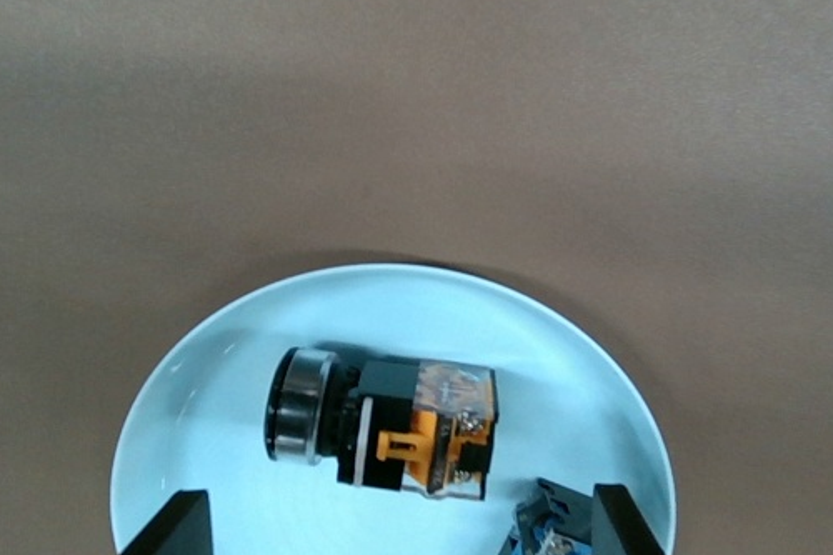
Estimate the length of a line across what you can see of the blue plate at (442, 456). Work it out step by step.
Physical size: about 17.5 cm
Edges: (117, 456), (665, 456)
Apparent size = 665 - 117 = 548 px
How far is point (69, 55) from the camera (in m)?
0.19
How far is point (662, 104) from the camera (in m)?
0.19
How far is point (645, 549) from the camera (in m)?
0.12
